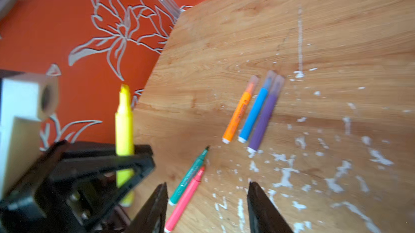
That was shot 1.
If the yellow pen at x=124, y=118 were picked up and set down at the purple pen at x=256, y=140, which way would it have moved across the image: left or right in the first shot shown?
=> Right
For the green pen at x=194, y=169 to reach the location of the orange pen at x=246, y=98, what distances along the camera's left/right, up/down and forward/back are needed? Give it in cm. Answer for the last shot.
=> 9.8 cm right, 12.7 cm up and 0.2 cm back
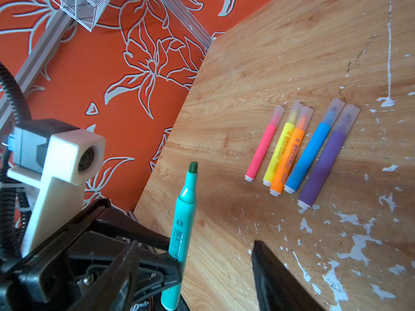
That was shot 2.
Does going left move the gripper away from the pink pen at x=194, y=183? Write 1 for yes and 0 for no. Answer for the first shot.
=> 0
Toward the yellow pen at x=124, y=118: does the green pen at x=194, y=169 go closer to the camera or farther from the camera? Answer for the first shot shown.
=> Closer
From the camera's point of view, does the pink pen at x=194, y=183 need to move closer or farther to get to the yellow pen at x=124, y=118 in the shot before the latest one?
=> Closer
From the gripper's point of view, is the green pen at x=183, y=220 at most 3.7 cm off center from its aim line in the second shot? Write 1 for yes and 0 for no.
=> 1
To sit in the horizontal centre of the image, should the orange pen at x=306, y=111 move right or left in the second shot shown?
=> Left
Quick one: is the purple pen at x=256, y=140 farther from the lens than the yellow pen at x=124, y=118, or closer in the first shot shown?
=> Farther
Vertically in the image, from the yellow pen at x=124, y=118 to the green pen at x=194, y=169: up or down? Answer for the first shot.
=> Down
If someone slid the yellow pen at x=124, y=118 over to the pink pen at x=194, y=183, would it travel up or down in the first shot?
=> Down
